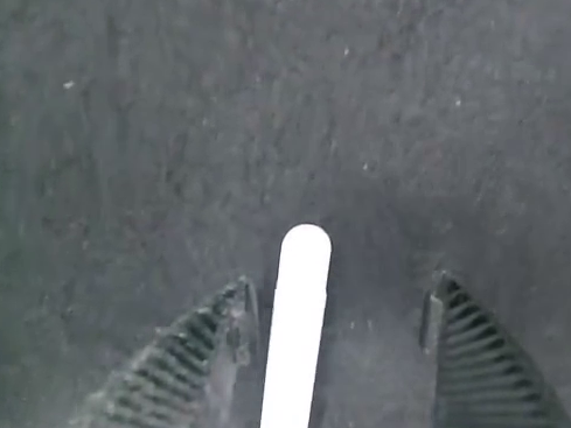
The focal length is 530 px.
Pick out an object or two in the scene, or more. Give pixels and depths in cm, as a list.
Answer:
- white pen (296,327): 13.1 cm

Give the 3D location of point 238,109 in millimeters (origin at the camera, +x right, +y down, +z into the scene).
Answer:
(-11, -24, 121)

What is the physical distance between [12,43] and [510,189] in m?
0.118

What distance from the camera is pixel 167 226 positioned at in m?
0.131

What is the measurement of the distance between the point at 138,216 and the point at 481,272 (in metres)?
0.087

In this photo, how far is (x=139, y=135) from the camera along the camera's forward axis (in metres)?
0.123

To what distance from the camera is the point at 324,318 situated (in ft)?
0.454

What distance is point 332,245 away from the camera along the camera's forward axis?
0.132m

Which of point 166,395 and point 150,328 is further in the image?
point 150,328

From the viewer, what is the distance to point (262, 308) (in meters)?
0.132

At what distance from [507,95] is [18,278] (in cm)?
12.6

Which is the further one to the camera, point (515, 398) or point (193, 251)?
point (193, 251)

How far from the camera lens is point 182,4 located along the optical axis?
0.114 metres

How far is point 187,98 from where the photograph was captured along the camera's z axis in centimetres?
12.1

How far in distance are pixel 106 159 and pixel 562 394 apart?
0.136m

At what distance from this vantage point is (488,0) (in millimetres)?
114

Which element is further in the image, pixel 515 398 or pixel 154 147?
pixel 154 147

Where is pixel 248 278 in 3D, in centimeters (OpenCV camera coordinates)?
(-0.9, 1.6, 13.3)
